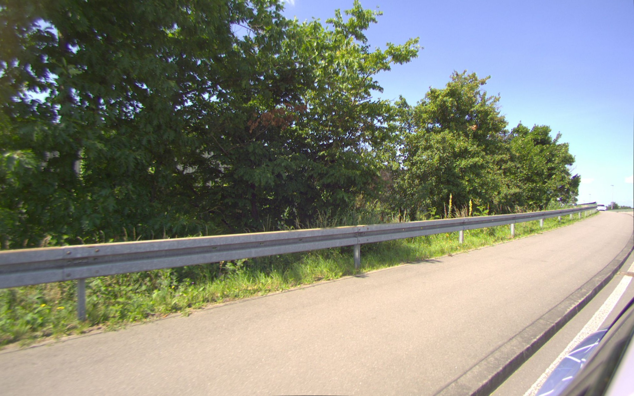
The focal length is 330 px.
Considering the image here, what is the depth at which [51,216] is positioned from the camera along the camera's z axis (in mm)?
4673

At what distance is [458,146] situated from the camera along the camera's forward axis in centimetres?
1341

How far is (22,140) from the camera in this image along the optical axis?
14.4 ft

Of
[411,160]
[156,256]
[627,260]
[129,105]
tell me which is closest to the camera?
[129,105]

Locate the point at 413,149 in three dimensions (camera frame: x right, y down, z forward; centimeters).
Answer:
(423, -181, 1379)

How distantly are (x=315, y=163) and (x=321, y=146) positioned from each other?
1922 millimetres

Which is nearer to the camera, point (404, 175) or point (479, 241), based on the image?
point (479, 241)

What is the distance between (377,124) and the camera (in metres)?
10.8

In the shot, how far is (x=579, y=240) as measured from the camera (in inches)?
399

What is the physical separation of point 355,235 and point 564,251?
594 centimetres

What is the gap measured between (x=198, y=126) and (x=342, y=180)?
480 cm

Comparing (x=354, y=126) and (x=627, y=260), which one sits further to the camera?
(x=354, y=126)

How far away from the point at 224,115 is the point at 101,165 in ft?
9.23

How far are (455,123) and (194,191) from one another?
36.6 ft

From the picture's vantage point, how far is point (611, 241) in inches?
417

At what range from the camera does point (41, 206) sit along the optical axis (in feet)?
15.5

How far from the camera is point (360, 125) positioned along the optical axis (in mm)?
10848

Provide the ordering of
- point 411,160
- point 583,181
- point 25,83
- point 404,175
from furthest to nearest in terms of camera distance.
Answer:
point 583,181, point 404,175, point 411,160, point 25,83

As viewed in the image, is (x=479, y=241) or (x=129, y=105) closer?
(x=129, y=105)

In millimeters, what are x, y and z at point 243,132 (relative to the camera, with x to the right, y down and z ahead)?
(-1977, -1695, 9386)

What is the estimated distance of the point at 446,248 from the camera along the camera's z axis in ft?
25.1

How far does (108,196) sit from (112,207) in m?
0.43

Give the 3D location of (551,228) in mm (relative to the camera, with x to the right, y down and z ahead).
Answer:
(9575, 1336, 13161)
